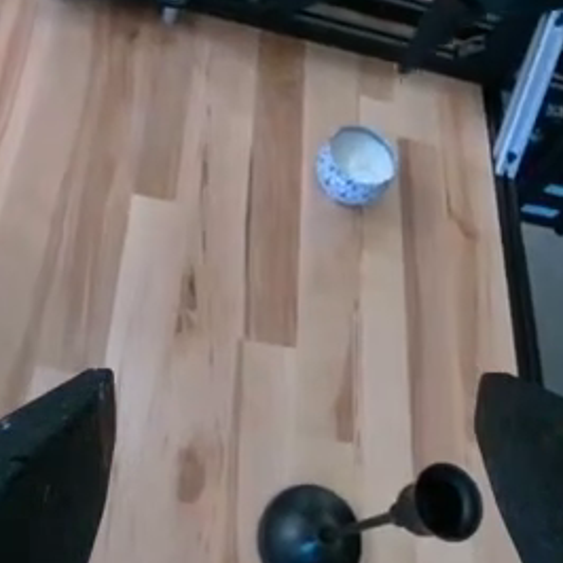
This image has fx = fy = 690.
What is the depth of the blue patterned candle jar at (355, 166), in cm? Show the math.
Actual size: about 6.0 cm
Edge pixels: (329, 140), (382, 192)
Size in the image = sqrt((382 - 329)^2 + (192 - 140)^2) = 74 px
Depth = focal length * actual size / size in the image = 690 * 6.0 / 74 = 55.9 cm
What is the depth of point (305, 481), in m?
0.461
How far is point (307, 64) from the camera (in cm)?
63.2
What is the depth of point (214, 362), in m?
0.481
